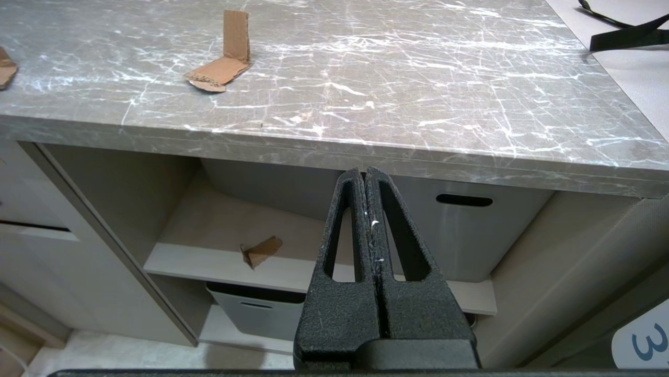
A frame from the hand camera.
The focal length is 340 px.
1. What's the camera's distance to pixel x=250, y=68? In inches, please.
16.3
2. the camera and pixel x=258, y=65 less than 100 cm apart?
Yes.
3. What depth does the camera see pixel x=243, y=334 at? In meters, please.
0.992
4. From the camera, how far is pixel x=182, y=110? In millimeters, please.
353
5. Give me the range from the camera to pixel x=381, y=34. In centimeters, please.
48.6
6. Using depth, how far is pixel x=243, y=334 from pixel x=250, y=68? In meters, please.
0.831
